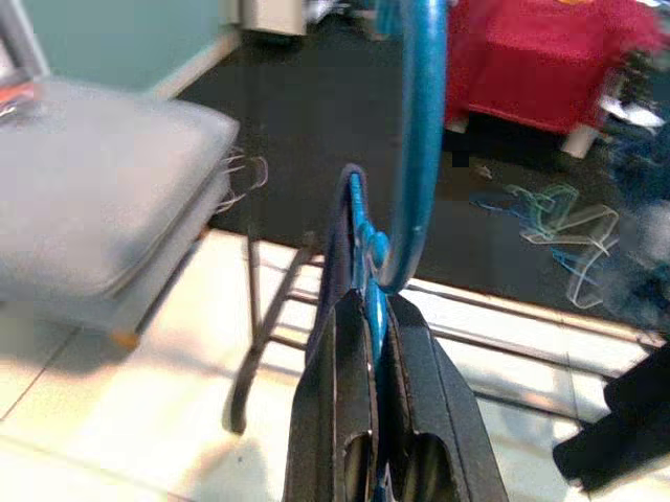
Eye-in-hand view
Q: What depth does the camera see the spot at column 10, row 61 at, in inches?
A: 39.3 in
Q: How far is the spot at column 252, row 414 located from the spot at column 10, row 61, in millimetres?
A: 1009 mm
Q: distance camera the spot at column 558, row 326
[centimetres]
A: 106.4 cm
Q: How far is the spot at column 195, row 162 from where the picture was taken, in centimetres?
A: 85.0 cm
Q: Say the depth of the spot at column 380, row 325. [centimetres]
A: 8.2 cm
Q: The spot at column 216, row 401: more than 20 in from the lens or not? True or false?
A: True
